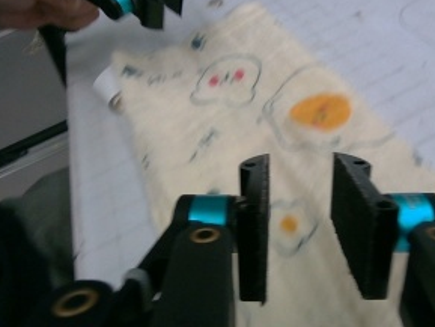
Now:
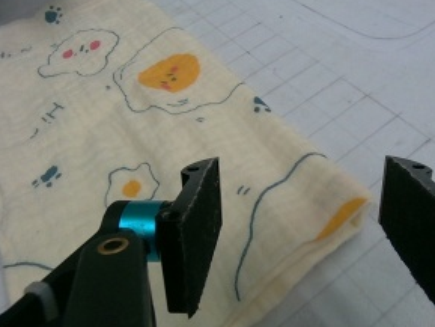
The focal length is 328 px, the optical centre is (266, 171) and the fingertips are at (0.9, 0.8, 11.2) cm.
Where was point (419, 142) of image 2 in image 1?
out of view
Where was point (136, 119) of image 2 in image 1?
[289, 155]
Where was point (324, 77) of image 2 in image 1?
out of view
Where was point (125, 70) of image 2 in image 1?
[274, 103]
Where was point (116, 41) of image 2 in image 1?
[259, 70]
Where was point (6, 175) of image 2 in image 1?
[172, 192]
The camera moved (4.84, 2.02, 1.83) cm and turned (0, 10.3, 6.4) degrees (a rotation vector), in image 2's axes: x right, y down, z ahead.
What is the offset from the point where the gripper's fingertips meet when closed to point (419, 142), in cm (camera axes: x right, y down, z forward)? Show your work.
Match in image 1: out of view, so can't triangulate
Depth by eye ≈ 14.9 cm
Right of the camera = (x - centre x) * depth / focal length = (419 - 266) * 14.9 / 328 = 7.0 cm
Down from the camera = (y - centre y) * depth / focal length = (142 - 171) * 14.9 / 328 = -1.3 cm
From the fingertips = (right, down, depth) - fingertips = (7.0, -1.3, 14.9) - (0.9, 0.8, 11.2) = (6.1, -2.1, 3.7) cm
Between the fingers? no
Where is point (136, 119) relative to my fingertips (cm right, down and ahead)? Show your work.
Match in image 1: (289, 155)
Lens distortion: small
Corrected for the turn = (289, 155) rotated by (0, -10.3, -6.4) degrees = (228, 156)
Parallax in x = 228 - 136 = 92 px
Pixels from centre = 228 - 266 = -38 px
Depth = (focal length * move right - pixels from centre * move ahead) / parallax = (328 * 4.84 - (-38) * 1.83) / 92 = (1587.52 - (-69.54)) / 92 = 1657.06 / 92 = 18.0 cm
Right of the camera = (x - centre x) * depth / focal length = (136 - 266) * 18.0 / 328 = -7.1 cm
Down from the camera = (y - centre y) * depth / focal length = (119 - 171) * 18.0 / 328 = -2.9 cm
From the fingertips = (right, down, depth) - fingertips = (-7.1, -2.9, 18.0) - (0.9, 0.8, 11.2) = (-8.0, -3.7, 6.8) cm
Between the fingers? no
